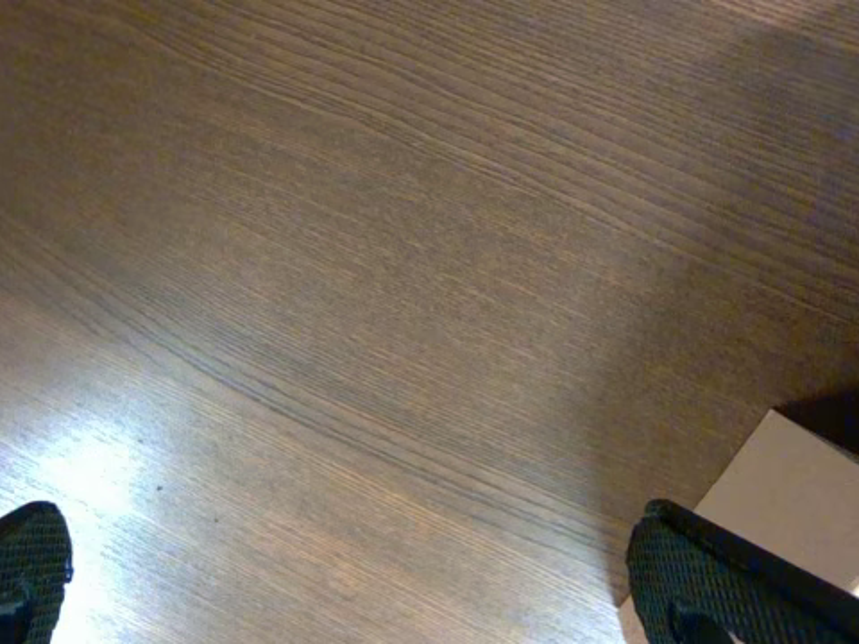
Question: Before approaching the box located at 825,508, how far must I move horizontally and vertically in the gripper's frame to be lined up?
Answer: 17.4 cm to the right / 8.4 cm down

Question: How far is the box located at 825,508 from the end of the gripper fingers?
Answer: approx. 21.4 cm

